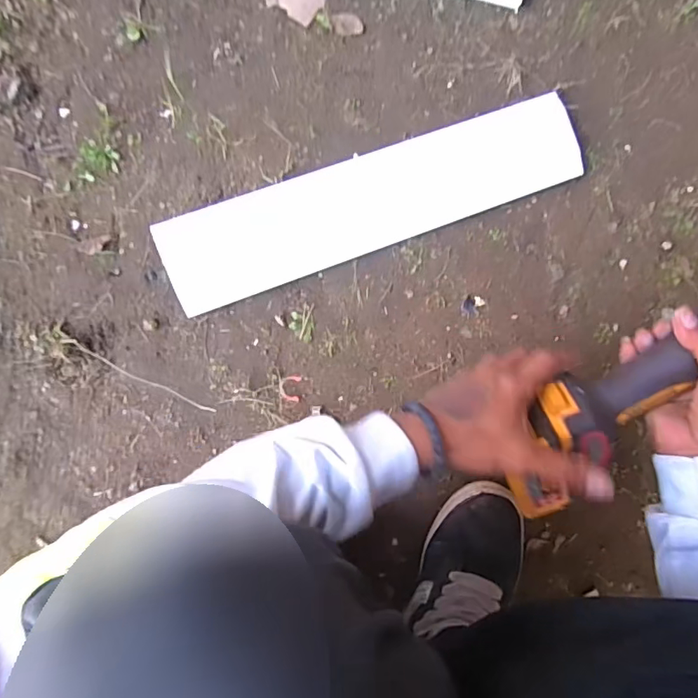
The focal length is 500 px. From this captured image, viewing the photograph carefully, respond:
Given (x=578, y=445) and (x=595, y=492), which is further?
(x=578, y=445)

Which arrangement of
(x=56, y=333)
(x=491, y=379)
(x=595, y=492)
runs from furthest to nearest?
(x=56, y=333) → (x=491, y=379) → (x=595, y=492)

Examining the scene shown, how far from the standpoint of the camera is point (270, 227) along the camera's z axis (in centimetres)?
54.4

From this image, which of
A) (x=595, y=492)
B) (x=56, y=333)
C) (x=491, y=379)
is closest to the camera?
(x=595, y=492)

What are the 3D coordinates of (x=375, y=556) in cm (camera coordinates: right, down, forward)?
(3.2, 23.3, 56.2)

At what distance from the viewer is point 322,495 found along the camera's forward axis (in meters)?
0.32

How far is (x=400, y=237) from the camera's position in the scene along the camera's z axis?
1.808 feet

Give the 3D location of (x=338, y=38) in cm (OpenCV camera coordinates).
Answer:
(-0.9, -34.6, 54.9)

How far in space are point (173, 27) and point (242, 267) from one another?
26.6 cm

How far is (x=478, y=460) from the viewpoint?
1.141ft

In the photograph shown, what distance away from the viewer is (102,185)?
1.748ft

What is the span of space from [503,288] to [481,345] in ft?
0.23

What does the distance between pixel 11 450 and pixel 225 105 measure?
1.365 feet

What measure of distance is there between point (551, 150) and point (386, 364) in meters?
0.31

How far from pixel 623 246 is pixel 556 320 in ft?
0.41

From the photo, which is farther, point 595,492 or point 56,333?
point 56,333

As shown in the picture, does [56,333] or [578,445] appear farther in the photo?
[56,333]

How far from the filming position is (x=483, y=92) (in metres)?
0.56

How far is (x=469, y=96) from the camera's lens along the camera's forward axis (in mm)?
562

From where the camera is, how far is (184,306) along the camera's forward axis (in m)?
0.53

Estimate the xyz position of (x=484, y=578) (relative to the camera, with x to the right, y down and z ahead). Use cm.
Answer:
(14.3, 23.8, 51.1)

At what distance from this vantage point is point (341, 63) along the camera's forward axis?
55.2 centimetres

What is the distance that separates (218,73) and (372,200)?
21.2cm
